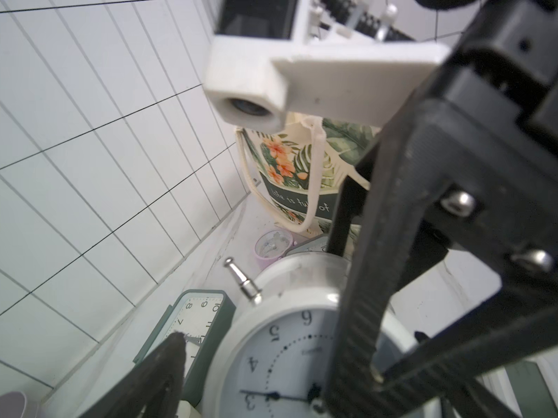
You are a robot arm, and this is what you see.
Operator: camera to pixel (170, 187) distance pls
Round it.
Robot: The depth is 57 centimeters.
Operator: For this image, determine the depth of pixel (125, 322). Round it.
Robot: It's roughly 45 centimeters from the lens.
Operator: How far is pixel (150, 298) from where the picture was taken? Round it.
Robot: Pixel (150, 298) sits about 48 centimeters away.
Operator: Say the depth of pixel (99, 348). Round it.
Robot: Depth: 42 centimeters.
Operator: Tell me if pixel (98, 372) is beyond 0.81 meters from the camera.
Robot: No
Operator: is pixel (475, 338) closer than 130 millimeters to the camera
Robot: Yes
